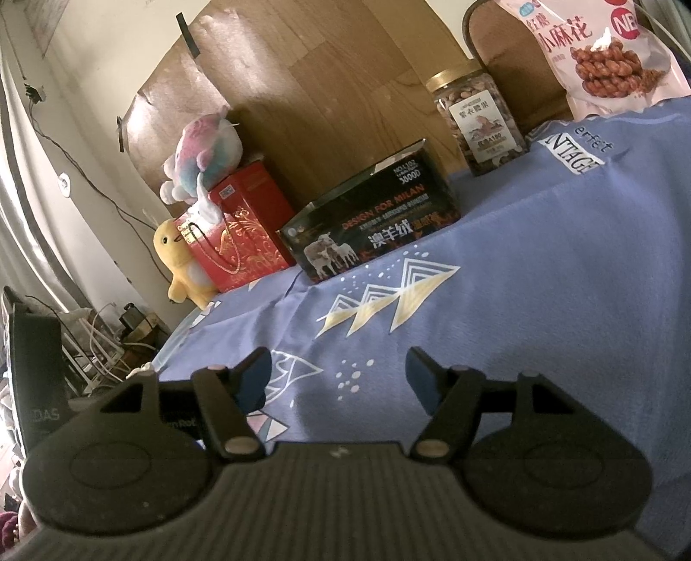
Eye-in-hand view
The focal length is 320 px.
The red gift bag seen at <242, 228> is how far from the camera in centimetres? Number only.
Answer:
53.7
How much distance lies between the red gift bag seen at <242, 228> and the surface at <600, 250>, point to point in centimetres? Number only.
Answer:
51.1
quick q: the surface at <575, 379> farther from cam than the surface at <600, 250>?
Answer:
nope
